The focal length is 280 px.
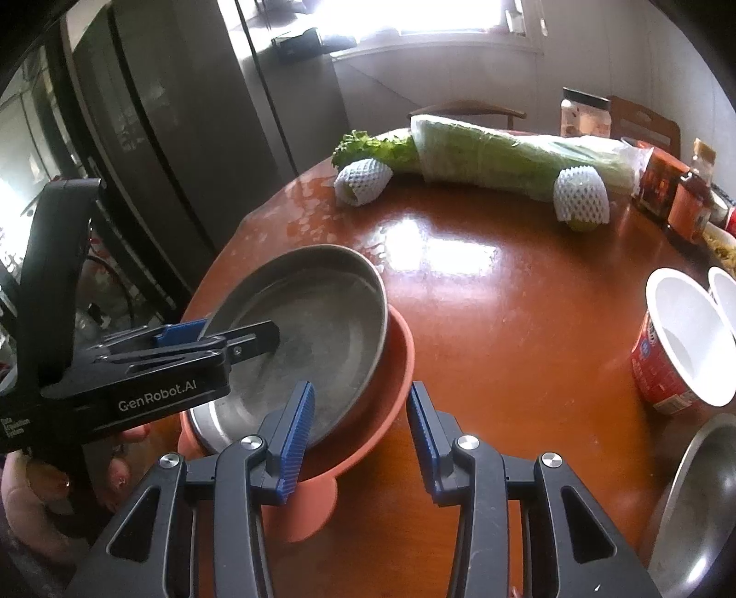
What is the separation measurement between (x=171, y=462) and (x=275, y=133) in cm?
84.4

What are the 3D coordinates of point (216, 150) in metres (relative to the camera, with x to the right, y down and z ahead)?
(-0.448, -0.502, 0.680)

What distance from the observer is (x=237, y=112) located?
571 mm

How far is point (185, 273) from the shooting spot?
127.4 cm

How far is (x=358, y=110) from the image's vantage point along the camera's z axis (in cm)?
104.4

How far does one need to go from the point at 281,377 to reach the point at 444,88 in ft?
4.242

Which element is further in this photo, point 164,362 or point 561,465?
point 164,362

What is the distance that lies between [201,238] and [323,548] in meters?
1.210

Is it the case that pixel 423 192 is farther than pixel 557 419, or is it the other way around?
pixel 423 192

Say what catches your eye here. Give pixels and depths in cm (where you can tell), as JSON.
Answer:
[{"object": "orange bowl", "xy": [396, 396], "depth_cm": 11.8}, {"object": "red noodle cup", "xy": [681, 354]}, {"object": "steel plate", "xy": [322, 322], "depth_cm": 17.2}, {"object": "dark fridge", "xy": [184, 138], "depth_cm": 65.0}]

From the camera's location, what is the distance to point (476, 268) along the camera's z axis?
0.220 metres

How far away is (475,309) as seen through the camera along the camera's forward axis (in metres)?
0.195

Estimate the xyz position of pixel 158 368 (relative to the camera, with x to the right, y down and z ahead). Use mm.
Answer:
(-75, 20, 83)

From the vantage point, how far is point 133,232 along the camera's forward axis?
41.93 inches

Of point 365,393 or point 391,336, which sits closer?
point 365,393

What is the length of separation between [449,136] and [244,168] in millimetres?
692

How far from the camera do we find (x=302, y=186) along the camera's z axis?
408 mm

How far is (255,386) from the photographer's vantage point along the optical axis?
0.163m
